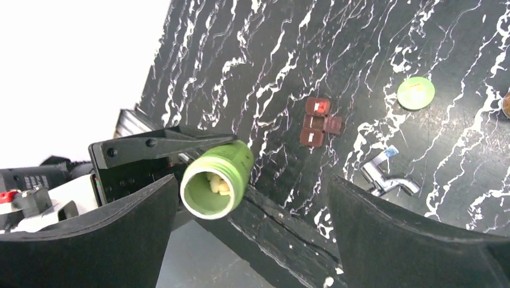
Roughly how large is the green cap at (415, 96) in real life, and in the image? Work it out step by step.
True size ≈ 5.0 cm
Edges: (415, 77), (415, 110)
Size in pixels = 110 - 77 = 33 px
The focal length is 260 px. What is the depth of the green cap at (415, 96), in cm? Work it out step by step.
Distance from the camera = focal length × true size / size in pixels = 260 × 5.0 / 33 = 39.4 cm
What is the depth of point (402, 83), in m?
0.414
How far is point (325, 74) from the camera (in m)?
0.475
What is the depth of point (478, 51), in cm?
36.7
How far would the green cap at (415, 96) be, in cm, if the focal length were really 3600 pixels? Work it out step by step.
Distance from the camera = focal length × true size / size in pixels = 3600 × 5.0 / 33 = 545.5 cm
